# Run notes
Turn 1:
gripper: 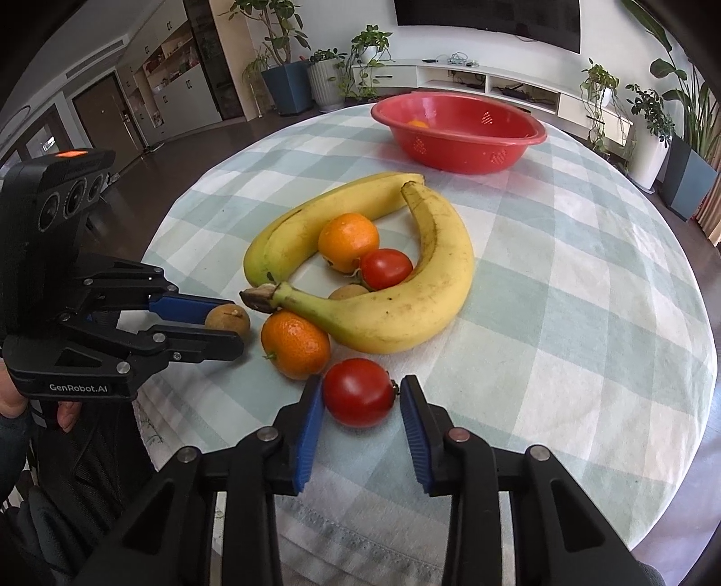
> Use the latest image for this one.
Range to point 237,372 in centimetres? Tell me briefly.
That's 14.7 centimetres.
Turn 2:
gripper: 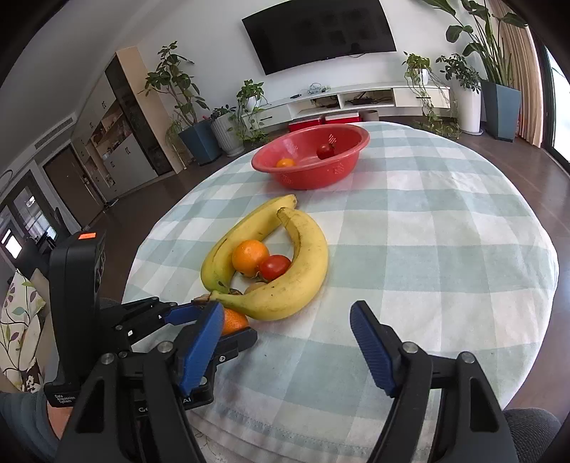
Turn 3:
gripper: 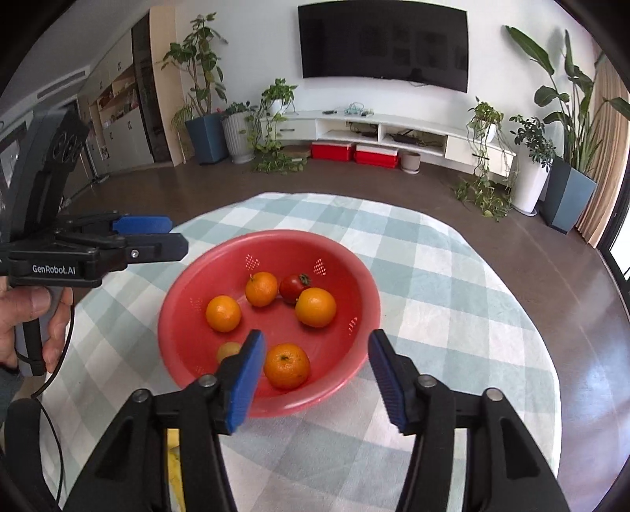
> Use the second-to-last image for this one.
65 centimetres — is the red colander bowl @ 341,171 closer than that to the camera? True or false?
true
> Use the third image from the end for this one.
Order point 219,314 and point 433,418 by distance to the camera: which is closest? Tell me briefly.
That would be point 433,418.
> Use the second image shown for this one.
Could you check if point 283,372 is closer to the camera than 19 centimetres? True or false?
true
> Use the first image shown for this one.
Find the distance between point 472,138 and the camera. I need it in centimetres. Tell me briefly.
That's 17.7 centimetres.
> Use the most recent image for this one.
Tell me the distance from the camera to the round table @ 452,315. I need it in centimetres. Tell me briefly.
Roughly 23.2 centimetres.
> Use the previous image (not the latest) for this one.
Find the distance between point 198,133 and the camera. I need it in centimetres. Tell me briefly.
Estimated at 213.6 centimetres.
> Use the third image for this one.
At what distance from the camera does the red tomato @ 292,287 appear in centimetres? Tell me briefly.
About 24.2 centimetres.
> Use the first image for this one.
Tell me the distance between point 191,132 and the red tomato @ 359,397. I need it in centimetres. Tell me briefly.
~451.9 centimetres
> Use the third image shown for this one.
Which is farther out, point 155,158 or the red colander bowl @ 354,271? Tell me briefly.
It would be point 155,158.
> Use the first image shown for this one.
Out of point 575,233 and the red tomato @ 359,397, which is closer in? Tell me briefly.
The red tomato @ 359,397, by the look of it.
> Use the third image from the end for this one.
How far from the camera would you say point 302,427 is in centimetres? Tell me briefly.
I'd estimate 7.6 centimetres.
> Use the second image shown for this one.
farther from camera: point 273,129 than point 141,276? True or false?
true
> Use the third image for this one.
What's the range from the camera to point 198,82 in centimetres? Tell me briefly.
The depth is 169.8 centimetres.
